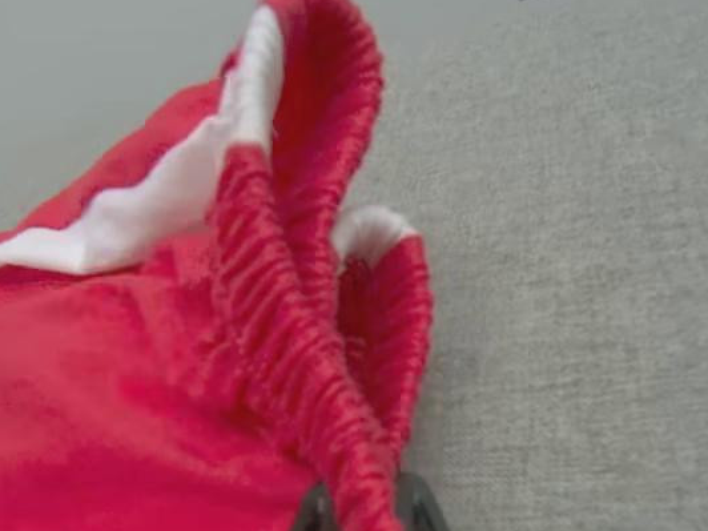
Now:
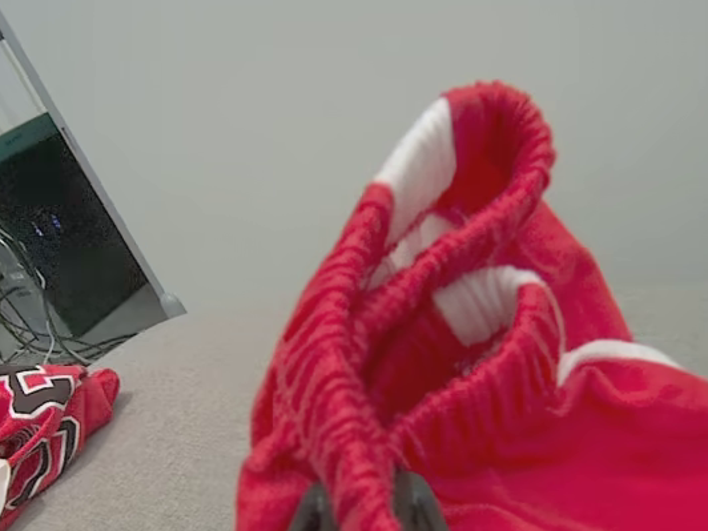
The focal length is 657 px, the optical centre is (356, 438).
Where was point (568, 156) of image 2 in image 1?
[164, 15]
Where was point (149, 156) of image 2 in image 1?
out of view
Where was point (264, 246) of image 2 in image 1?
out of view
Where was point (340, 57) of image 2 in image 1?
out of view
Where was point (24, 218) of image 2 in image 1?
out of view
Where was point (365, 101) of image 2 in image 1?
out of view
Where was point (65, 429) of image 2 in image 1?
out of view
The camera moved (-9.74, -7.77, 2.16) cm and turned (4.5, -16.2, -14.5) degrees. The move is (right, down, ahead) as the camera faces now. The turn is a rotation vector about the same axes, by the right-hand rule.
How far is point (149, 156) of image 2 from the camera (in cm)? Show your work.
In image 1: out of view, so can't triangulate
Depth ≈ 84.2 cm
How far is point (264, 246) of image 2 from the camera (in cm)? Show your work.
In image 1: out of view, so can't triangulate
Depth ≈ 84.3 cm
